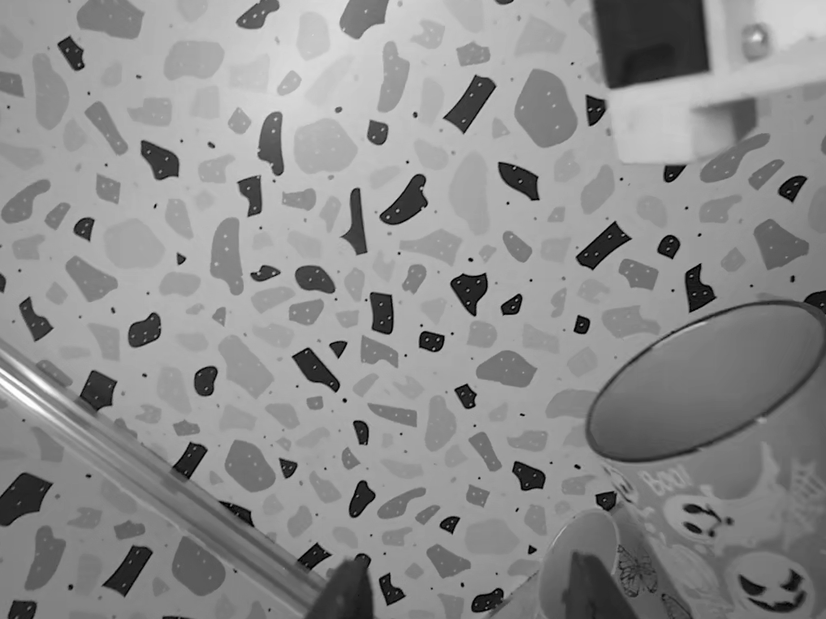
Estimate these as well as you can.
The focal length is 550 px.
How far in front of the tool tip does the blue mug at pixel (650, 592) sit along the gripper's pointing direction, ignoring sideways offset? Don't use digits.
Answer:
Nineteen centimetres.
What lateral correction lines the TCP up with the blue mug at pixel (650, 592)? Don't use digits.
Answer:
Right by thirteen centimetres.
